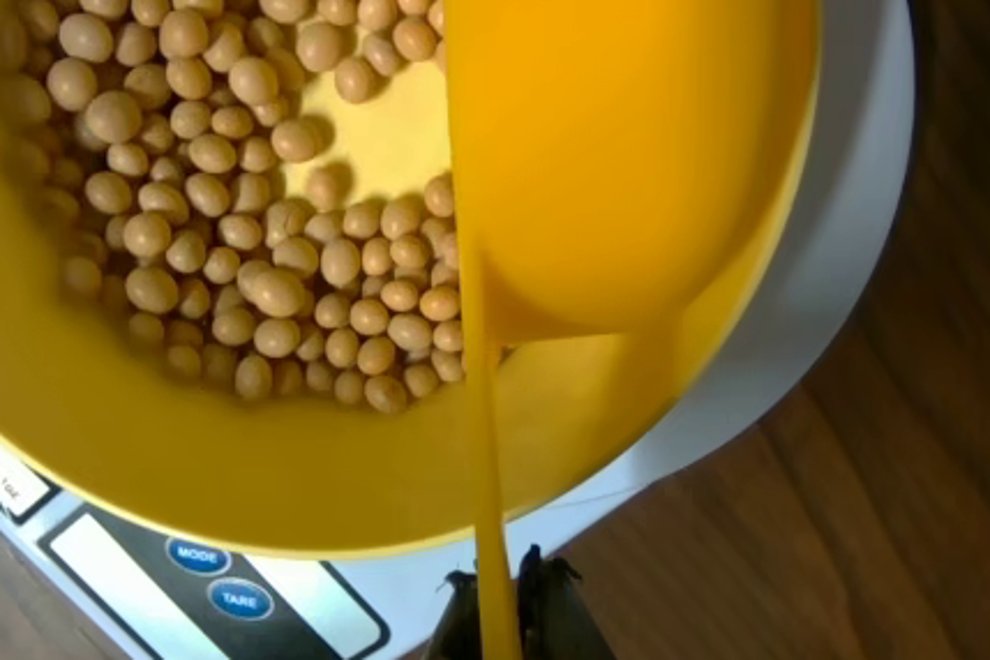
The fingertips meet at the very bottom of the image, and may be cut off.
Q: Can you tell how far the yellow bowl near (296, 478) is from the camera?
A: Around 13.1 centimeters.
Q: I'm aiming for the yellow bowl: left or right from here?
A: Left for the yellow bowl.
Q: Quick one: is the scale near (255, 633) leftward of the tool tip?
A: Yes.
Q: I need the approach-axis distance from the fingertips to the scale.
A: Something like 6.2 centimeters.
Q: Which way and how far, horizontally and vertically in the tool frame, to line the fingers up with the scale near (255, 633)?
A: The gripper should go 5.6 centimeters to the left and 6.0 centimeters down.
